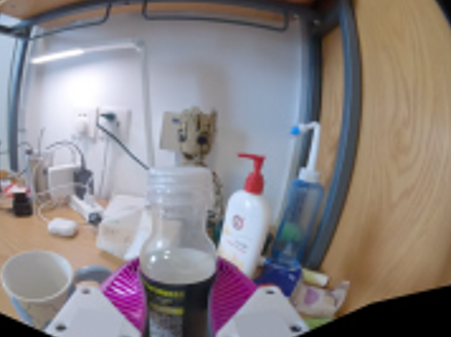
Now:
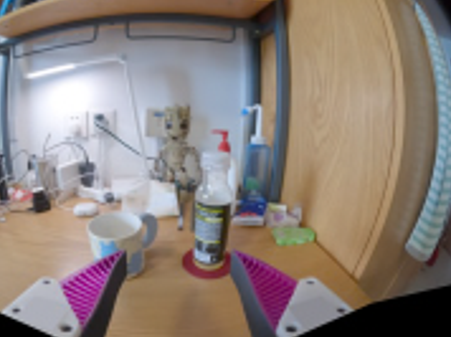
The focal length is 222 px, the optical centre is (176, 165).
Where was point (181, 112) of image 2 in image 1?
[200, 121]
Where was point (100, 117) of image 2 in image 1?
[110, 117]
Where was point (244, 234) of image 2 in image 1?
hidden
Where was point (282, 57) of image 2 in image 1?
[351, 54]
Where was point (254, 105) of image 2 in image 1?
[310, 122]
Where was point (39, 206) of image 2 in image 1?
[18, 209]
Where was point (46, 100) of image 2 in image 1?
[57, 90]
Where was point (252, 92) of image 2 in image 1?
[309, 104]
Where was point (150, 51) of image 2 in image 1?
[180, 40]
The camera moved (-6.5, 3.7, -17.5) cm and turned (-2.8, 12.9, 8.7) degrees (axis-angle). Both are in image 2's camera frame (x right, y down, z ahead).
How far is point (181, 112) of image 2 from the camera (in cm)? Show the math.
In image 1: (200, 121)
Lens distortion: small
Corrected for the turn = (200, 121) rotated by (2.8, -12.9, -8.7) degrees = (142, 110)
Parallax in x = 142 - 181 = -39 px
Pixels from centre = 142 - 176 = -34 px
Depth = (focal length · move right - pixels from centre · move ahead) / parallax = (222 · (-6.5) - (-34) · (-17.5)) / (-39) = (-1443 - 595) / (-39) = -2038 / (-39) = 52.3 cm
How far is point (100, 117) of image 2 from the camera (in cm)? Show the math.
In image 1: (110, 117)
Lens distortion: too large to triangulate
Depth ≈ 65.3 cm
